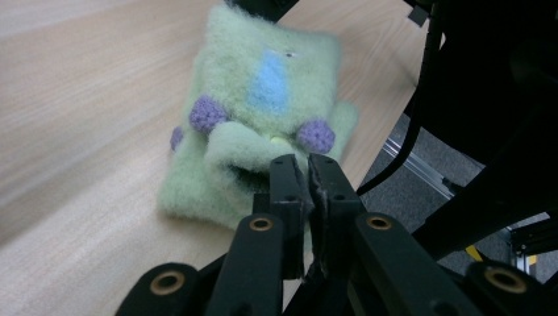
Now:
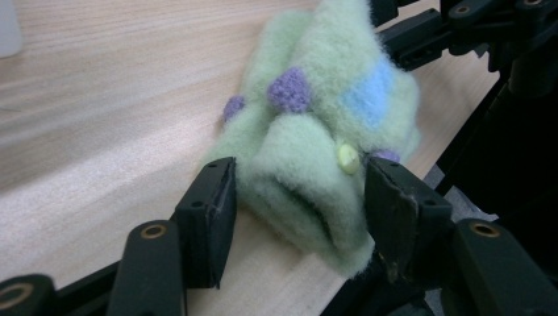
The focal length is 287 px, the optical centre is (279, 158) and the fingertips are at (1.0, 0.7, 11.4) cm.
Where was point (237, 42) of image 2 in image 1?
[175, 78]
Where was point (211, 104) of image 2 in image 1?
[159, 138]
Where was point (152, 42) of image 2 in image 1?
[97, 99]
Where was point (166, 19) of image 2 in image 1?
[106, 75]
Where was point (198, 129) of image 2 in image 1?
[151, 162]
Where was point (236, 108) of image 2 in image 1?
[179, 137]
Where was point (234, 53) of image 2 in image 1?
[175, 87]
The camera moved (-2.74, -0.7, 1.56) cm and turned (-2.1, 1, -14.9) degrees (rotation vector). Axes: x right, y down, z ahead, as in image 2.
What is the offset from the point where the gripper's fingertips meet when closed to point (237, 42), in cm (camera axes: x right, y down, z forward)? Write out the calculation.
In image 1: (175, 78)
Lens distortion: small
Corrected for the turn = (175, 78) rotated by (2.1, -1, 14.9) degrees = (194, 41)
Parallax in x = 194 - 237 = -43 px
Pixels from centre = 194 - 279 = -85 px
Depth = (focal length * move right - pixels from centre * move ahead) / parallax = (287 * (-2.74) - (-85) * 1.56) / (-43) = (-786.38 - (-132.6)) / (-43) = -653.78 / (-43) = 15.2 cm
Right of the camera = (x - centre x) * depth / focal length = (237 - 279) * 15.2 / 287 = -2.2 cm
Down from the camera = (y - centre y) * depth / focal length = (42 - 158) * 15.2 / 287 = -6.1 cm
From the fingertips = (right, down, depth) - fingertips = (-2.2, -6.1, 15.2) - (1.0, 0.7, 11.4) = (-3.2, -6.8, 3.8) cm
Is that point where the fingertips would close? no
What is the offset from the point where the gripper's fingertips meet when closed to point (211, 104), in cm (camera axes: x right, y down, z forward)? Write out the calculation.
In image 1: (159, 138)
Lens distortion: small
Corrected for the turn = (159, 138) rotated by (2.1, -1, 14.9) degrees = (163, 96)
Parallax in x = 163 - 211 = -48 px
Pixels from centre = 163 - 279 = -116 px
Depth = (focal length * move right - pixels from centre * move ahead) / parallax = (287 * (-2.74) - (-116) * 1.56) / (-48) = (-786.38 - (-180.96)) / (-48) = -605.42 / (-48) = 12.6 cm
Right of the camera = (x - centre x) * depth / focal length = (211 - 279) * 12.6 / 287 = -3.0 cm
Down from the camera = (y - centre y) * depth / focal length = (104 - 158) * 12.6 / 287 = -2.4 cm
From the fingertips = (right, down, depth) - fingertips = (-3.0, -2.4, 12.6) - (1.0, 0.7, 11.4) = (-4.0, -3.1, 1.2) cm
Is that point where the fingertips would close? no
